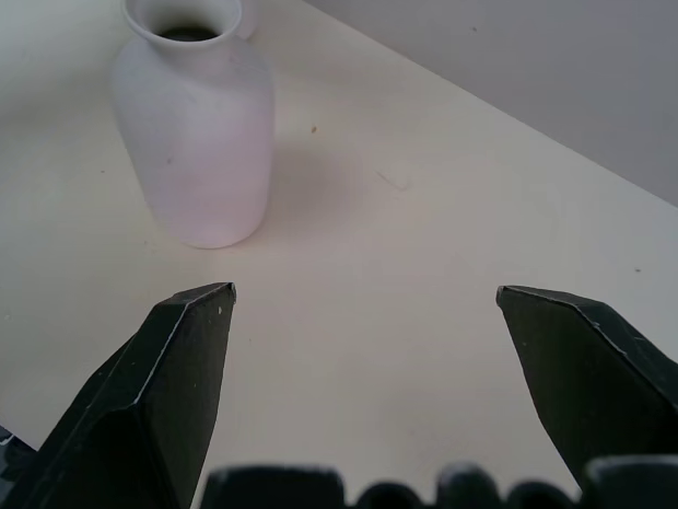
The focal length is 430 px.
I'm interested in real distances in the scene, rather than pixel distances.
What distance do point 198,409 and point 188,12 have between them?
18.1cm

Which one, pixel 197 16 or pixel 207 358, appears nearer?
pixel 207 358

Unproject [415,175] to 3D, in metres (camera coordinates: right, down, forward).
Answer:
(0.063, -0.065, 0.358)

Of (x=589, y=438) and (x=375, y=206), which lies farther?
(x=375, y=206)

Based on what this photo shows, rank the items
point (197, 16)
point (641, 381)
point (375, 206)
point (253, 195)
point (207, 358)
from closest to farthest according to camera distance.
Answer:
point (641, 381) < point (207, 358) < point (197, 16) < point (253, 195) < point (375, 206)

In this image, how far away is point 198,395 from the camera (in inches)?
3.00

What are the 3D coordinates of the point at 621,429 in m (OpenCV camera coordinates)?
(0.043, 0.027, 0.066)

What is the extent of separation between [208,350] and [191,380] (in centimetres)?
1.1

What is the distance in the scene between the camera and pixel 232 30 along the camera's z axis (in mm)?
175

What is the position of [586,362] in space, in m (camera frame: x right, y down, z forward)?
(0.041, 0.018, 0.072)

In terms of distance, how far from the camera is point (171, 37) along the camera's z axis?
0.193 m

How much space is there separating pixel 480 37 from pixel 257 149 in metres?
0.274

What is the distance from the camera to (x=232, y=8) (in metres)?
0.183

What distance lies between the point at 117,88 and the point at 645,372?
221 mm

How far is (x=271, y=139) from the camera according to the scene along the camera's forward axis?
9.52 inches

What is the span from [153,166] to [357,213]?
15.8 centimetres

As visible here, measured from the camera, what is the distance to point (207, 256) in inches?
11.23

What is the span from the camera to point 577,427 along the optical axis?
0.075 m

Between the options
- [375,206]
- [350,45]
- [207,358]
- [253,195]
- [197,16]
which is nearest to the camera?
[207,358]

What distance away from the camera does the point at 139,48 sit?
18.4cm

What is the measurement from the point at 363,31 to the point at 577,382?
0.440m

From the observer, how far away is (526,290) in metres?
0.095

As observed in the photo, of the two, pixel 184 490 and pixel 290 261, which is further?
pixel 290 261
